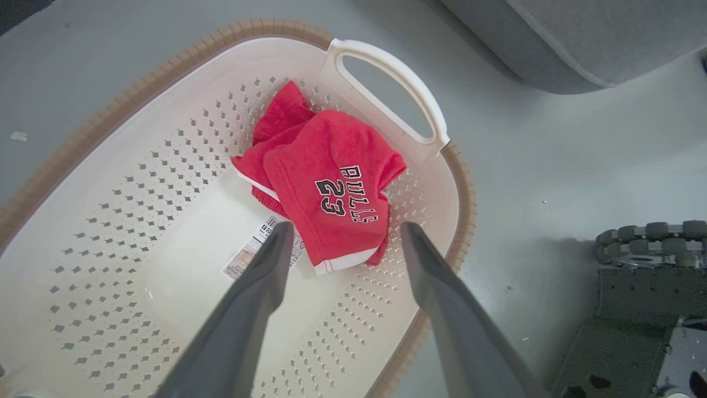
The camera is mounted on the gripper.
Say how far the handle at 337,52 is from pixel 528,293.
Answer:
42.0 centimetres
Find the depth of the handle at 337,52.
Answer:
18.8 centimetres
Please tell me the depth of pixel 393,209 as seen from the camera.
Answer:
26.0 centimetres
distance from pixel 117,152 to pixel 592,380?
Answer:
51.3 centimetres
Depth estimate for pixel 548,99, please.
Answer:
49.1 centimetres
